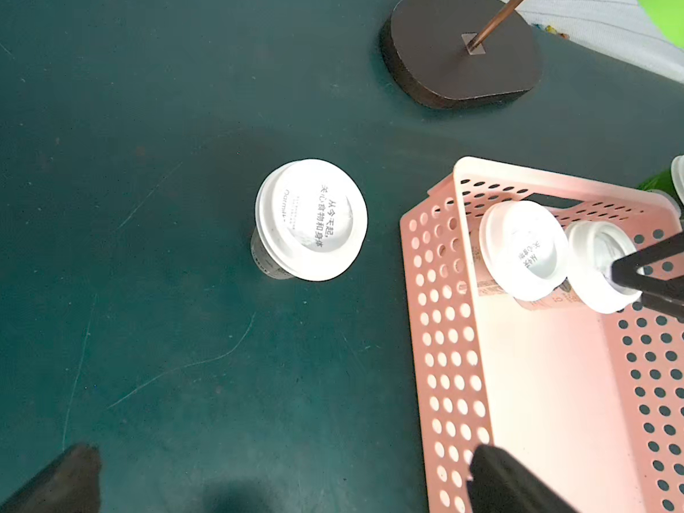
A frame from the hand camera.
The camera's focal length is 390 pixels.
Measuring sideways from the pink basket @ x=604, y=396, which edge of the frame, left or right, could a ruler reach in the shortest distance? Right
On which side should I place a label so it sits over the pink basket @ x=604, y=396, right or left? Right
